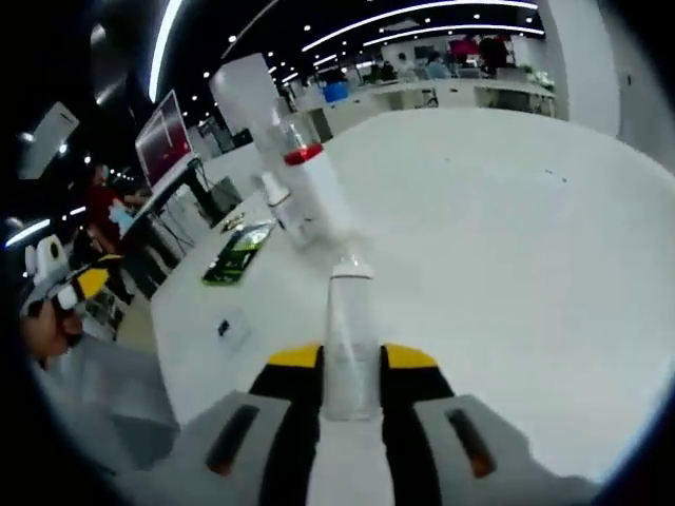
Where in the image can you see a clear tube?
[350,337]

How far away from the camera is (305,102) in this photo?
2.899m

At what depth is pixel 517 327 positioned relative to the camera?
0.450 ft

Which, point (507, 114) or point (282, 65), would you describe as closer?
point (507, 114)

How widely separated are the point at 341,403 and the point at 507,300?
164mm

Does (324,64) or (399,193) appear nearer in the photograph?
(399,193)

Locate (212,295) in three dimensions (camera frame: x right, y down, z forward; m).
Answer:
(-0.222, 0.078, 0.297)

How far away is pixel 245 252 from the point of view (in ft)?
1.141

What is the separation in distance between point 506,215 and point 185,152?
2.506 ft

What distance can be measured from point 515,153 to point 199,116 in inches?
233.06

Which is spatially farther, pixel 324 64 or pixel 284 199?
pixel 324 64

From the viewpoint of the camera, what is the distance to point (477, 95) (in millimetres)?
1499

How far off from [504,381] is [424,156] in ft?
1.347

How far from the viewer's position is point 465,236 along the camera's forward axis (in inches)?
8.93

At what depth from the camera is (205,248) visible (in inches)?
17.18

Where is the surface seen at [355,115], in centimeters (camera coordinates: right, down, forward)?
(6.2, -167.9, 246.7)

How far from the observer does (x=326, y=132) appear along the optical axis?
11.893ft

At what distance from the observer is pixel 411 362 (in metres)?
0.088
